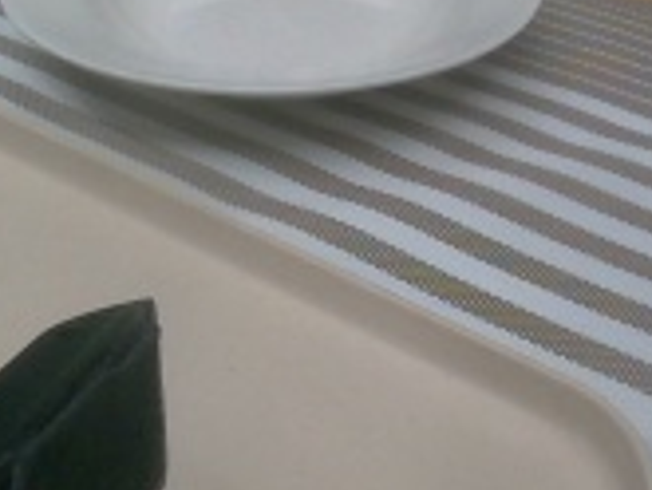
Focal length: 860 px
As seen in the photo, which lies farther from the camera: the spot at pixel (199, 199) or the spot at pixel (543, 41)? the spot at pixel (543, 41)
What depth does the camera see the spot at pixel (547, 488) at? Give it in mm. ~199 mm
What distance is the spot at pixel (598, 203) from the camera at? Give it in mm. ~288 mm
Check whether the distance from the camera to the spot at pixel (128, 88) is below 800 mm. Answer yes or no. yes
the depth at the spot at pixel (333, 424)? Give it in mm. ~216 mm
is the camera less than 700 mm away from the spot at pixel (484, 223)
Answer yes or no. yes
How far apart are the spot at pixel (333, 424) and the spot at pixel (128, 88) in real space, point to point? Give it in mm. ~185 mm
